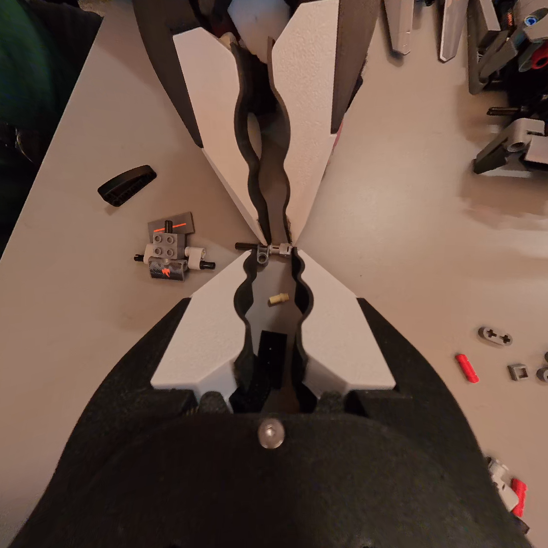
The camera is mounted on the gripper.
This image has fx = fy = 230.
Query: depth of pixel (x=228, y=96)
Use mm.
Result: 101 mm.
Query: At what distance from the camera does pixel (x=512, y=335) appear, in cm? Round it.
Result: 13 cm.
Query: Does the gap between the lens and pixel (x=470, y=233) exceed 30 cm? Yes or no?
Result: No.
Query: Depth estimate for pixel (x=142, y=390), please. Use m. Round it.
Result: 0.06 m.
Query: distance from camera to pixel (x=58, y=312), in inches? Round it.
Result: 6 in.
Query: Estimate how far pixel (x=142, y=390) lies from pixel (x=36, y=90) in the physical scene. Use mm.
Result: 285 mm.
